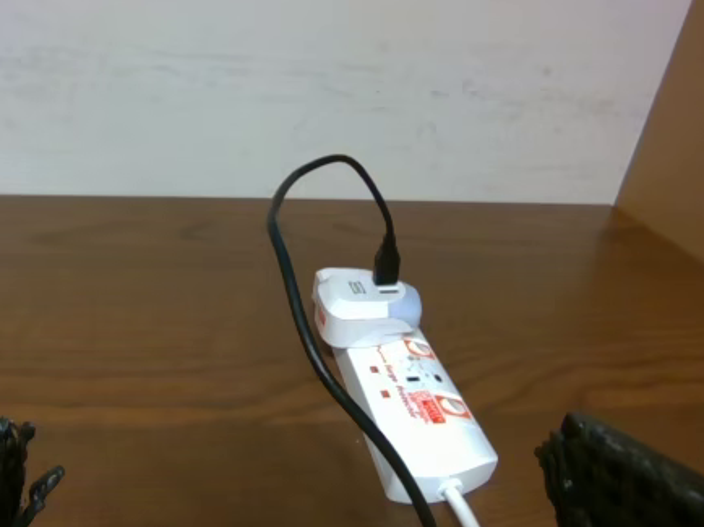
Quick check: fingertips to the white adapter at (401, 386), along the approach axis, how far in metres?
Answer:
0.198 m.
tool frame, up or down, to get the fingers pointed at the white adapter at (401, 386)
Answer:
Down.
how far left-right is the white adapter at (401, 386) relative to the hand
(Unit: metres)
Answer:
Right by 0.077 m.
